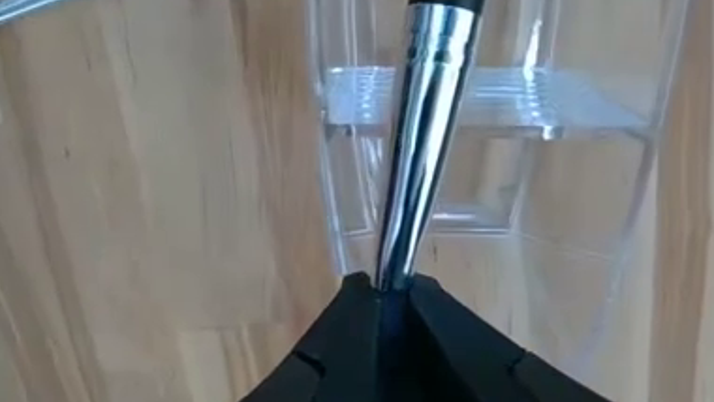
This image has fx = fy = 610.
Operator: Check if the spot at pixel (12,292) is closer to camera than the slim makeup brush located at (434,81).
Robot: no
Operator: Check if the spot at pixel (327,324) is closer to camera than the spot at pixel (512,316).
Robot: yes
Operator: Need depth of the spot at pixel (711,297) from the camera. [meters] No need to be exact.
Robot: Somewhere near 0.22 m.
